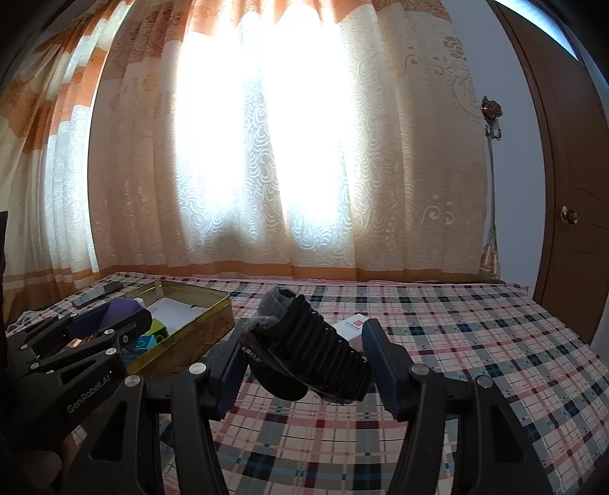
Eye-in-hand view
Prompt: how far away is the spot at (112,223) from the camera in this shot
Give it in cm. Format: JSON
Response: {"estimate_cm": 55.1}

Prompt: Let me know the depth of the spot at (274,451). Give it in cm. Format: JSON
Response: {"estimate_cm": 14.3}

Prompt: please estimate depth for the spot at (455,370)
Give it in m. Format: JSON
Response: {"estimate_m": 0.214}

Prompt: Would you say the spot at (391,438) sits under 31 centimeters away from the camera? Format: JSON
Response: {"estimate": true}

